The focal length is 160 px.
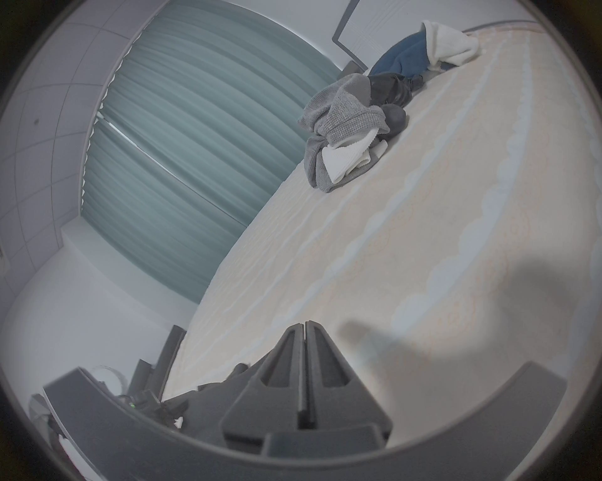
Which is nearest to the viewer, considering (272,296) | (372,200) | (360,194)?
(372,200)

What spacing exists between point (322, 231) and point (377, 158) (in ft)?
0.415

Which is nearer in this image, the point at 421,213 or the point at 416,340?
the point at 416,340

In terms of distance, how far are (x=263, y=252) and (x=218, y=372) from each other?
0.864ft

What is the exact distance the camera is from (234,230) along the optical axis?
1.633 metres

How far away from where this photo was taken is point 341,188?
240mm

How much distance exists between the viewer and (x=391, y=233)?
0.116 metres

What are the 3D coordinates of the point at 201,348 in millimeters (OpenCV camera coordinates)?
(-279, 303, 361)

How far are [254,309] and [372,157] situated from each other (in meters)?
0.280

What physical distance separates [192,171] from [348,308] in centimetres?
173.8

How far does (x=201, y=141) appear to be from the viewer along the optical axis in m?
1.174

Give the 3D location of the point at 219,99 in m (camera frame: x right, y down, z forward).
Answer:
(-0.686, -1.200, 1.015)

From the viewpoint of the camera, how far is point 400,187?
0.134 meters

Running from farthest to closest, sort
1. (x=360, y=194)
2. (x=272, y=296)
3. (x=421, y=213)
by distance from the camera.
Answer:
1. (x=272, y=296)
2. (x=360, y=194)
3. (x=421, y=213)

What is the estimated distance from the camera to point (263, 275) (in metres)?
0.296

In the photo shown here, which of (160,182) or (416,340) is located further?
(160,182)

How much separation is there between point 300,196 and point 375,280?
1.138 feet

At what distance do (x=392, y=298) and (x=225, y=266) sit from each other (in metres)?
1.003

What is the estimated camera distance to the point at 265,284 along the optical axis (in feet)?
0.845

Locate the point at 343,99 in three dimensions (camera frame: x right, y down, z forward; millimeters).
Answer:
(60, -196, 179)

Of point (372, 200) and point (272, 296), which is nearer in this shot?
point (372, 200)

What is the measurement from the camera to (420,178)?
11.8 cm

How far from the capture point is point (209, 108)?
1042mm
